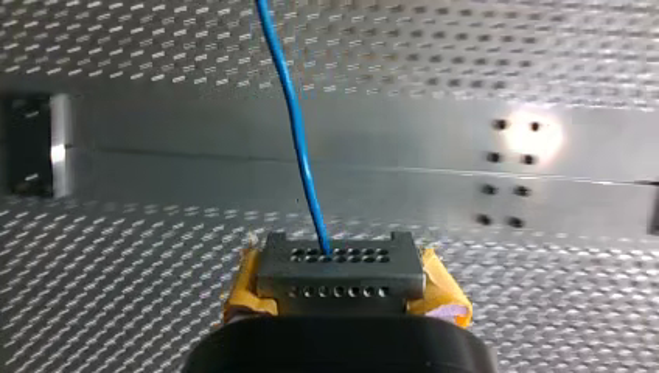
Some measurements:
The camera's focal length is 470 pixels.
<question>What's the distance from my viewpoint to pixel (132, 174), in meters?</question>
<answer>0.457</answer>
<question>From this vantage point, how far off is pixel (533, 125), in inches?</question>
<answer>16.9</answer>
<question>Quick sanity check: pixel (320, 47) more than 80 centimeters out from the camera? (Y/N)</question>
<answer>N</answer>
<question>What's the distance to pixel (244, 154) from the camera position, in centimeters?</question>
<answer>44.7</answer>
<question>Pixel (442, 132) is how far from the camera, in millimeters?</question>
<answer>434</answer>
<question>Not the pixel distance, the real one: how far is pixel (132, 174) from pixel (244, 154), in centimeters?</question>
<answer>11.2</answer>
